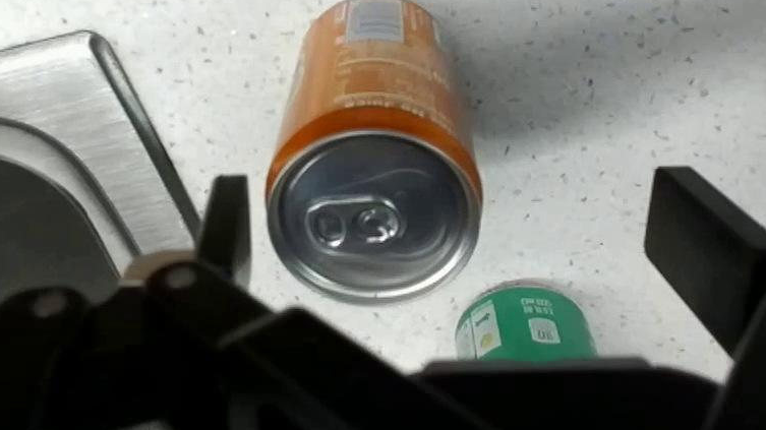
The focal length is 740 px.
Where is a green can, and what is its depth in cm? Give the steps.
Position in the image: (522, 324)
Opposite edges: (459, 321), (585, 321)
Size in the image = 585 - 459 = 126 px
Physical size ≈ 5.0 cm
Depth = focal length * physical size / size in the image = 740 * 5.0 / 126 = 29.4 cm
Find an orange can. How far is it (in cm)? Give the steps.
Position in the image: (372, 174)
Opposite edges: (270, 167), (468, 131)
Size in the image = sqrt((468 - 270)^2 + (167 - 131)^2) = 201 px
Physical size ≈ 5.2 cm
Depth = focal length * physical size / size in the image = 740 * 5.2 / 201 = 19.1 cm
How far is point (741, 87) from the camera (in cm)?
27.2
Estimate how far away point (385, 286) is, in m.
0.195
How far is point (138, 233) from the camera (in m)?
0.321
